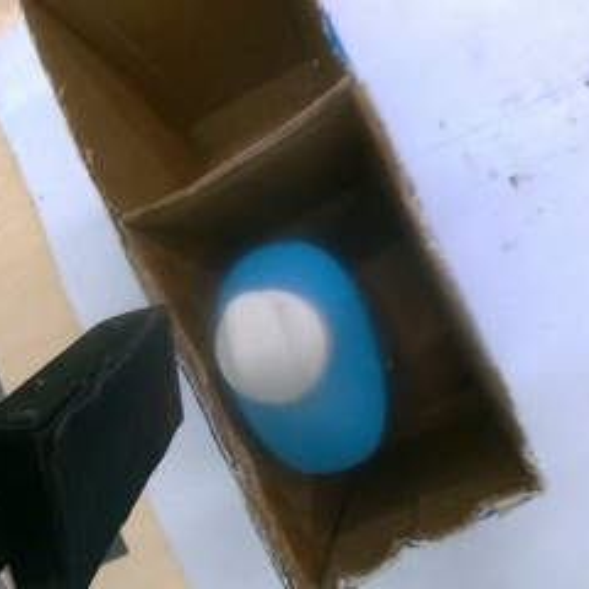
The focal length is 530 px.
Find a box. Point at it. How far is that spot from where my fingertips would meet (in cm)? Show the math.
Where the fingertips would meet: at (396, 330), depth ≈ 11.4 cm
Box: at (227, 126), depth ≈ 34.9 cm
Ahead = object depth - fingertip depth = 34.9 - 11.4 = 23.5 cm
Right of the fingertips ≈ -9.1 cm
Down from the fingertips ≈ -11.8 cm
Total distance = √(ahead² + right² + down²) = √(23.5² + (-9.1)² + (-11.8)²) = 27.8 cm
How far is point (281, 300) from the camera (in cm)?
14.7
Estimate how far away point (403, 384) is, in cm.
33.8
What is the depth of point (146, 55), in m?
0.270
